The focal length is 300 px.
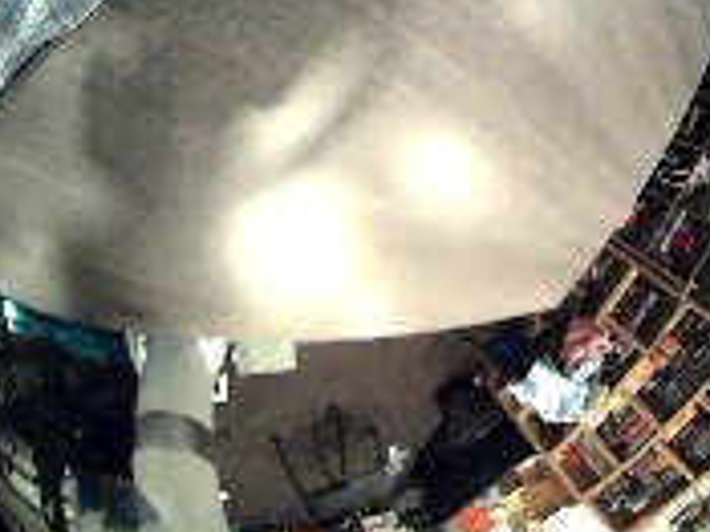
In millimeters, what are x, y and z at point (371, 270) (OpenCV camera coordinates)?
(15, 4, 305)

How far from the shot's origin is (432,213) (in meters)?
0.281

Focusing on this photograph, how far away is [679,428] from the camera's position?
0.916 metres

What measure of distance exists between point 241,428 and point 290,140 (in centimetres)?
191.9

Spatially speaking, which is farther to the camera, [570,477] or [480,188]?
[570,477]

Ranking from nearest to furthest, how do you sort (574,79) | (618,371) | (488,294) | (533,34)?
(533,34) < (574,79) < (488,294) < (618,371)

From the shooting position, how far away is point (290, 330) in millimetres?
326

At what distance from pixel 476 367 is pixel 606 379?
0.923 metres

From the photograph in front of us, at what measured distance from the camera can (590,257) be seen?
0.409 meters

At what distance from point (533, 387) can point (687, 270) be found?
125.7 cm

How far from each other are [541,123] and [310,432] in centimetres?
209.6

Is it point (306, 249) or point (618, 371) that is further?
point (618, 371)

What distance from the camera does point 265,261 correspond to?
0.274 meters

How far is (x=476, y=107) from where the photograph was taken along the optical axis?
8.82 inches

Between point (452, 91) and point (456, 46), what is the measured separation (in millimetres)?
37

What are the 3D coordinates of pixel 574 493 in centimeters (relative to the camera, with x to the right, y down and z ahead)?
(124.9, 160.0, 141.2)

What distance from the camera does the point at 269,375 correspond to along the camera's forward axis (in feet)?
4.950

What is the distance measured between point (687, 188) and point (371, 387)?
2218mm

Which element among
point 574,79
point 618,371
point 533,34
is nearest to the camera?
point 533,34

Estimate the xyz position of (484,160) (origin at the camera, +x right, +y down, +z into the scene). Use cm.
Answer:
(11.8, -10.0, 25.8)

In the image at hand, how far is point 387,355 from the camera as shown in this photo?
1.643 metres

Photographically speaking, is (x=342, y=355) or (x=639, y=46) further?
(x=342, y=355)

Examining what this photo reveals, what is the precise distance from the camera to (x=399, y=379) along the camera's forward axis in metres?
1.810
